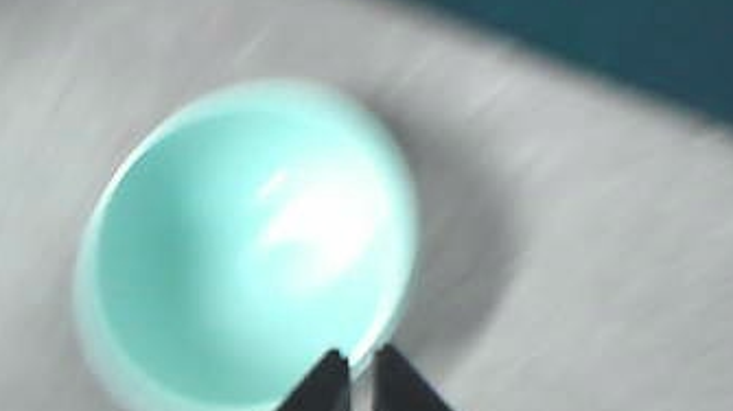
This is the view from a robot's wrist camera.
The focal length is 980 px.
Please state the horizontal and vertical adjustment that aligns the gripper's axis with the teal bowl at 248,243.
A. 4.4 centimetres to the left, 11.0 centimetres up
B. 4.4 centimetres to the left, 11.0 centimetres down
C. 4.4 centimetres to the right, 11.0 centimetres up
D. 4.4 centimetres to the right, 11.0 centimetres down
B
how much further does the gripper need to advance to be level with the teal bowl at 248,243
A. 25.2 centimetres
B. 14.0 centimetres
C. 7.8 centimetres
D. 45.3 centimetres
A
